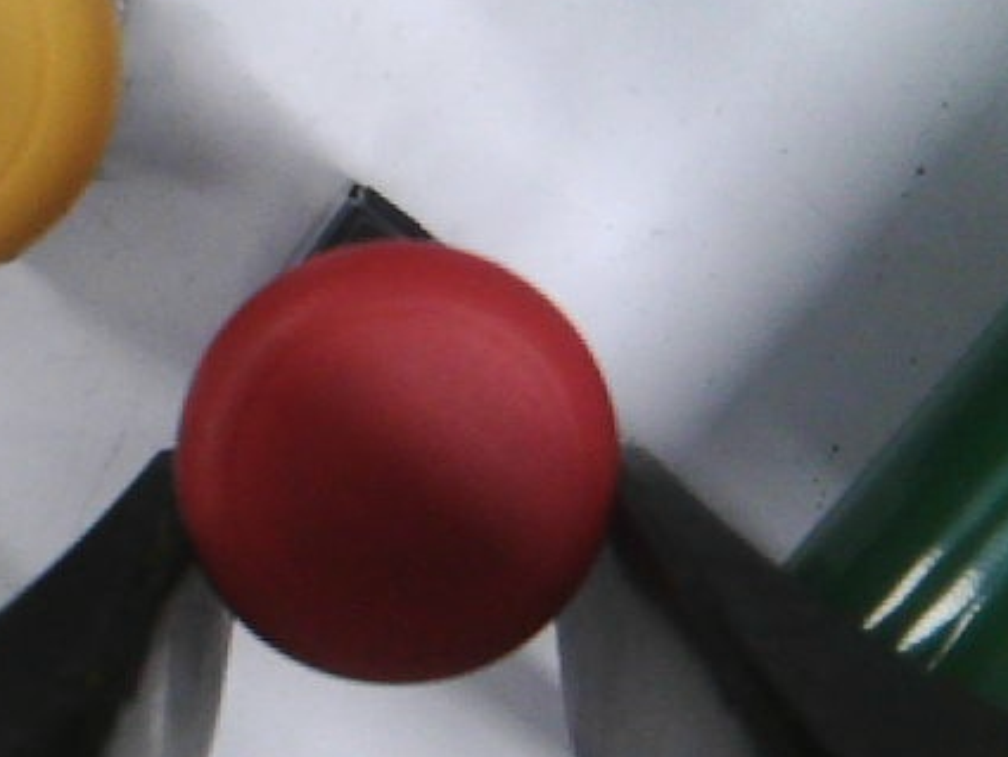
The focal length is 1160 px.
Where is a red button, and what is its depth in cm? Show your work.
Location: (402, 452)
Edges: (179, 461), (617, 461)
Size in pixels = 617 − 179 = 438 px
Real size ≈ 3.9 cm
Distance = focal length × real size / size in pixels = 1160 × 3.9 / 438 = 10.3 cm
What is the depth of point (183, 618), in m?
0.099
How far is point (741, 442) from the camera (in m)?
0.189
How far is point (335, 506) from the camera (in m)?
0.099
